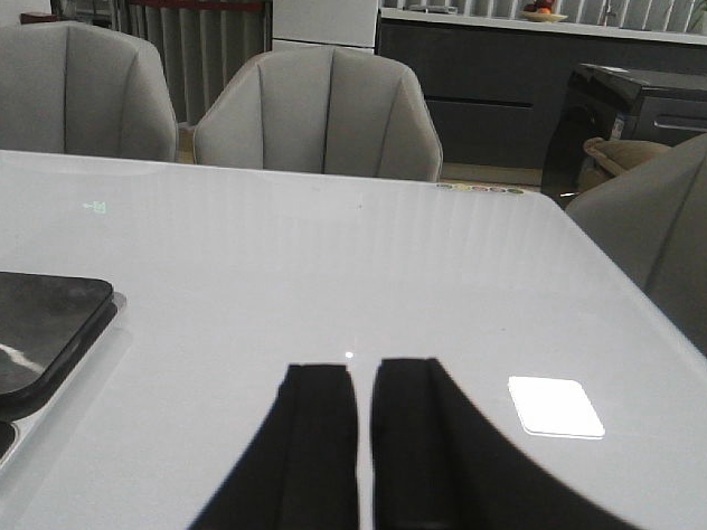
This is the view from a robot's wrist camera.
Q1. i need the depth for the spot at pixel (237, 262)
(Unit: cm) Number only.
A1. 57

Q2. i need the depth for the spot at pixel (616, 381)
(Unit: cm) Number only.
A2. 44

Q3. i need the depth for the spot at pixel (432, 221)
(Unit: cm) Number only.
A3. 72

Q4. i need the depth for the spot at pixel (459, 384)
(Unit: cm) Number only.
A4. 42

Q5. i need the depth for the spot at pixel (76, 54)
(Unit: cm) Number only.
A5. 109

Q6. i need the depth for the spot at pixel (424, 163)
(Unit: cm) Number only.
A6. 102

Q7. Tell me if the spot at pixel (238, 464) is nearer to the camera than 15 centimeters. (yes/no)
A7. Yes.

